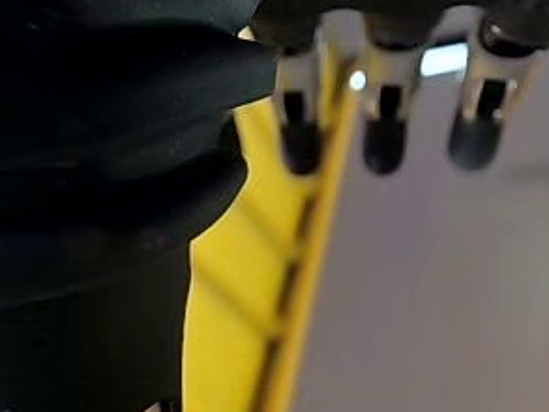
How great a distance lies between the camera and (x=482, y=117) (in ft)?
0.593

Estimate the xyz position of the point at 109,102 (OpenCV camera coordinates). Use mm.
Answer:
(-16, -10, 55)

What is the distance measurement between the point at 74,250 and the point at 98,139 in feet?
0.040

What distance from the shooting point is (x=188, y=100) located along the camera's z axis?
2.47 inches

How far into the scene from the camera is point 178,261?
0.250 feet

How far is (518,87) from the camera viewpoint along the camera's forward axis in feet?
0.549

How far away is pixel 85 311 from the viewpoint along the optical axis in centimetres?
6.8

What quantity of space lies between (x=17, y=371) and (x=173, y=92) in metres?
0.039

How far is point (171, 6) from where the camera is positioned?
6.0 centimetres

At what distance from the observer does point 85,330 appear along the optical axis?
0.069 metres

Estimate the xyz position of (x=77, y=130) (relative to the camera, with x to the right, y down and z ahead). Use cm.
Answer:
(-1.8, -0.7, 5.4)

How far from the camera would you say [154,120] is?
60 millimetres

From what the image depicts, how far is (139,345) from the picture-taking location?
75 millimetres

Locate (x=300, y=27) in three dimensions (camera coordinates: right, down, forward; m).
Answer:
(0.006, -0.041, 0.132)
